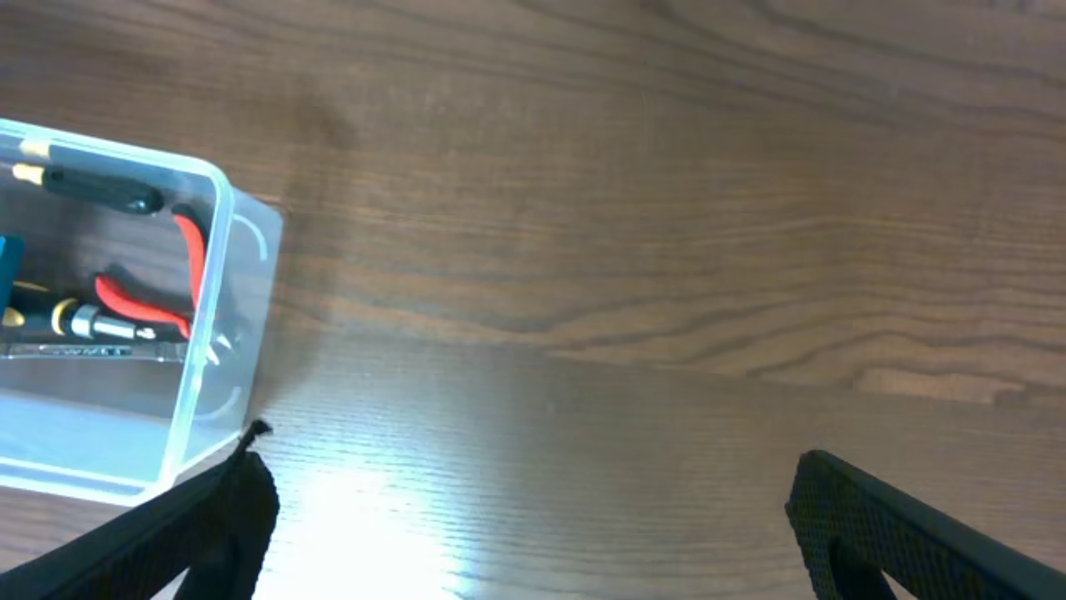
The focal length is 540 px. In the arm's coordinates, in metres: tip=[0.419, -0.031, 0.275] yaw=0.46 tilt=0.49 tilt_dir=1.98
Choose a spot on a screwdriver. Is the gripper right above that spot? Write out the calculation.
Screwdriver: pixel (42, 314)
Where the gripper would land: (519, 370)
Gap right in the image ~ -0.311 m
Gap up in the image ~ 0.038 m
Image right, in the arm's axes = (cos(yaw), sin(yaw)) = (cos(0.46), sin(0.46)) = (0.896, 0.444)
Image up, in the arm's axes = (-sin(yaw), cos(yaw)) = (-0.444, 0.896)
Move = gap right * image right + gap up * image up = -0.311 * (0.896, 0.444) + 0.038 * (-0.444, 0.896) = (-0.296, -0.104) m
Target = tip + move = (0.419, -0.031) + (-0.296, -0.104) = (0.123, -0.135) m
Length of the move = sqrt((-0.296)**2 + (-0.104)**2) = 0.314 m
Lined up (within 0.02 m)? 0.314 >= 0.02, so no
